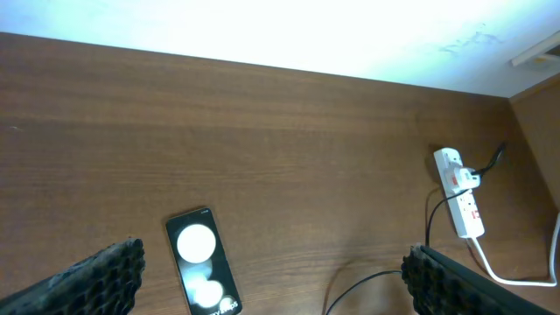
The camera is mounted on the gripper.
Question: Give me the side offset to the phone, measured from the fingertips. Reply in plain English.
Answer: 12.2 centimetres to the left or so.

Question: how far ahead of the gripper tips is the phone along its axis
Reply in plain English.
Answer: Close to 24.8 centimetres.

